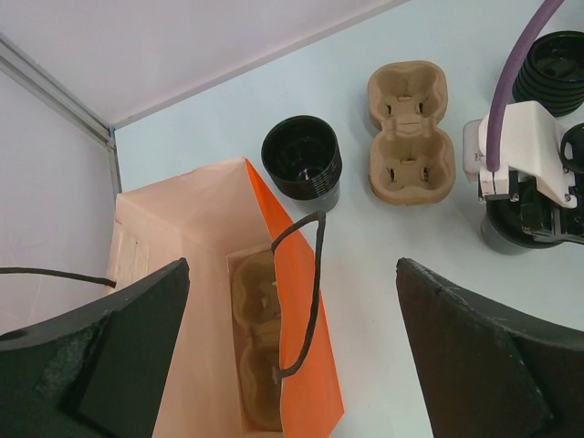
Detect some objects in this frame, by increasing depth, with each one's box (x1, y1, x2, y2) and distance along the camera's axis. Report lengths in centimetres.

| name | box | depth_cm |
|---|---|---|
| orange paper bag | [109, 158, 343, 438] | 35.6 |
| black plastic cup | [513, 31, 584, 117] | 45.5 |
| brown cardboard cup carrier | [232, 250, 282, 431] | 45.9 |
| black plastic cup | [261, 115, 342, 212] | 47.2 |
| brown cardboard cup carrier | [368, 61, 455, 205] | 49.8 |

